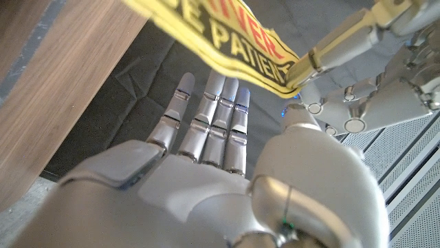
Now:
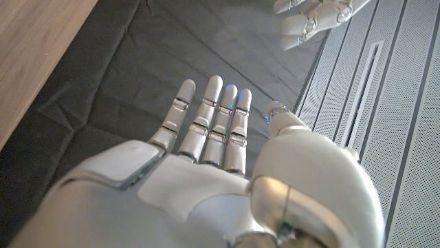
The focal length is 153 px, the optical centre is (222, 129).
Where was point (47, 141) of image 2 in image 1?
[118, 103]
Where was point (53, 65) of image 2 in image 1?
[130, 41]
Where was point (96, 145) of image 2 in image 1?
[150, 115]
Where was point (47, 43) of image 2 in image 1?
[130, 24]
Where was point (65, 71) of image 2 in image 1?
[138, 48]
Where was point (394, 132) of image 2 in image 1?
out of view
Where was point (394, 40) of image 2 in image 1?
out of view
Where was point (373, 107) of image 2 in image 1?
out of view
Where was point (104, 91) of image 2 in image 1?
[164, 70]
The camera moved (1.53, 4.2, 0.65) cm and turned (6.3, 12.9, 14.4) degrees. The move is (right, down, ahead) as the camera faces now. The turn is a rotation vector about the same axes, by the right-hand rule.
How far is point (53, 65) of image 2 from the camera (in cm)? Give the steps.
In image 1: (130, 41)
Lens distortion: small, but non-square pixels can throw off triangulation
Estimated depth ≈ 36.6 cm
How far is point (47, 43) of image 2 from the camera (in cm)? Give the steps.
In image 1: (130, 24)
Lens distortion: small, but non-square pixels can throw off triangulation
Estimated depth ≈ 31.8 cm
